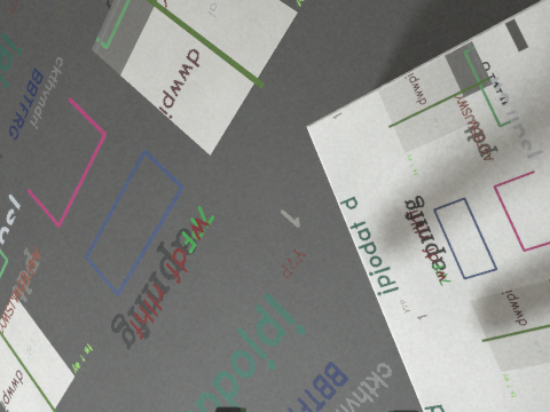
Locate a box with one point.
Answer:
(507, 211)

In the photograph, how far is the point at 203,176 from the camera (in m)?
0.221

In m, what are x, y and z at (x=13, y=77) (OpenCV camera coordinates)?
(-0.184, -0.091, 0.288)

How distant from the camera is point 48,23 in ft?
0.881

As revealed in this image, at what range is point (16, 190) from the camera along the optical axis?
29.3 cm

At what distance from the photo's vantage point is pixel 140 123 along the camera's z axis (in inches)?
9.39

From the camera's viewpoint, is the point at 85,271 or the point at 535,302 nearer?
the point at 535,302

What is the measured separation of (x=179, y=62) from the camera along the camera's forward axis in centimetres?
22.4

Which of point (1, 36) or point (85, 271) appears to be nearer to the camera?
point (85, 271)

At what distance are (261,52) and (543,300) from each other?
158 millimetres

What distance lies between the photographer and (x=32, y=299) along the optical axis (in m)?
0.292

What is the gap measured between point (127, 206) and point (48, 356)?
13.3cm

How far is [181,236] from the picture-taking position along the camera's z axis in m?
0.230

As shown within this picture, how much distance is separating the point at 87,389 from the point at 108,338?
4.3 centimetres

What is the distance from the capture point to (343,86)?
0.606ft

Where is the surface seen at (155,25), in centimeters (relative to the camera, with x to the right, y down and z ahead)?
(-6.7, -10.1, 23.0)

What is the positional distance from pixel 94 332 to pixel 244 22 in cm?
21.0
